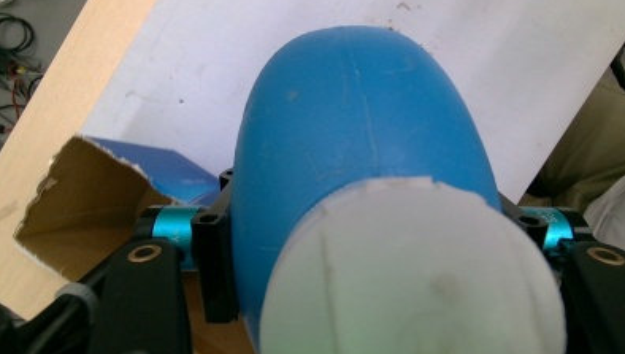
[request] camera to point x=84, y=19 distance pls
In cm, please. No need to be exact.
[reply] 45cm
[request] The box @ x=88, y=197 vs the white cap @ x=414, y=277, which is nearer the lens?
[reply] the white cap
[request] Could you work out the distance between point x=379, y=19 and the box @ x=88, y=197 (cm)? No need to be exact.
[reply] 37cm
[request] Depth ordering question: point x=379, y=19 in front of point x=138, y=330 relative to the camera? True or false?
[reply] false
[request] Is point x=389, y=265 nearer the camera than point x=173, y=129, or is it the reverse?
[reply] point x=389, y=265
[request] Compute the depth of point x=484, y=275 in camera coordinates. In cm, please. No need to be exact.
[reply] 6cm
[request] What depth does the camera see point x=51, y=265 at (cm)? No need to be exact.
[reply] 27cm
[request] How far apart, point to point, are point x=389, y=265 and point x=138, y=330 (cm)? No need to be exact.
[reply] 5cm
